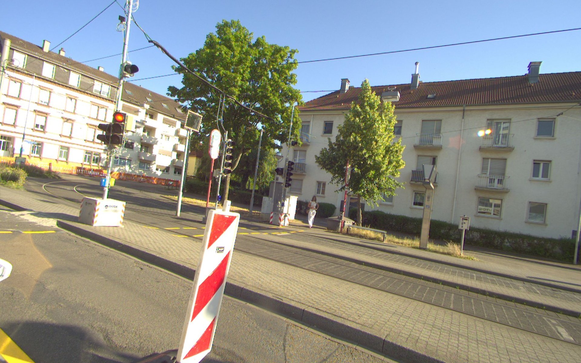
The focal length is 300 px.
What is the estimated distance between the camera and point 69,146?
137 feet

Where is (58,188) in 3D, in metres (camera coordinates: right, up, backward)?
(-14.16, 0.07, -18.11)

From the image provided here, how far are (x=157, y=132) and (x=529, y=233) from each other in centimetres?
5244

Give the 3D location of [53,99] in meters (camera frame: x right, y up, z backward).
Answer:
(-31.74, 11.49, -39.70)

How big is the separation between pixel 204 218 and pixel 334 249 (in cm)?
683

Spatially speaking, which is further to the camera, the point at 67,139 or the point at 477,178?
the point at 67,139

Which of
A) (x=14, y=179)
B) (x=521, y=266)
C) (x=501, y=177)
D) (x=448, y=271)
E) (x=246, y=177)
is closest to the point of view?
(x=448, y=271)

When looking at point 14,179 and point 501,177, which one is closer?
point 14,179

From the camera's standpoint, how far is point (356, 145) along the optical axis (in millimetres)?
14073

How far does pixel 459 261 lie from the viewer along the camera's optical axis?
11171 millimetres

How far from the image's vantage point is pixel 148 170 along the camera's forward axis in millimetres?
51591

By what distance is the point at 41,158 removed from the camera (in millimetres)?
39051

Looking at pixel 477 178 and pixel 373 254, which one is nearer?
pixel 373 254

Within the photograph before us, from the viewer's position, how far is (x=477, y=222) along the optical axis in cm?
2247

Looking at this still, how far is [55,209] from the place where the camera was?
29.6ft

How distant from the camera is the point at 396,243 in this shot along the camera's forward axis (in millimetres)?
14252

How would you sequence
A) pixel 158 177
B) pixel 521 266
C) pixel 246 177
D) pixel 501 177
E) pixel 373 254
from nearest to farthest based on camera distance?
pixel 373 254 < pixel 521 266 < pixel 501 177 < pixel 246 177 < pixel 158 177

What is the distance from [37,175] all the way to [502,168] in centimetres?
3564

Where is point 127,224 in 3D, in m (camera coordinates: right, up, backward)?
(-4.84, -0.97, -8.78)

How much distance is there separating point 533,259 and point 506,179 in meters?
6.96

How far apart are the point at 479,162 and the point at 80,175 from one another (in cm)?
4365

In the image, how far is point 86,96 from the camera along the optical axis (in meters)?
42.9

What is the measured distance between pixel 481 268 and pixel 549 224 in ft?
49.3
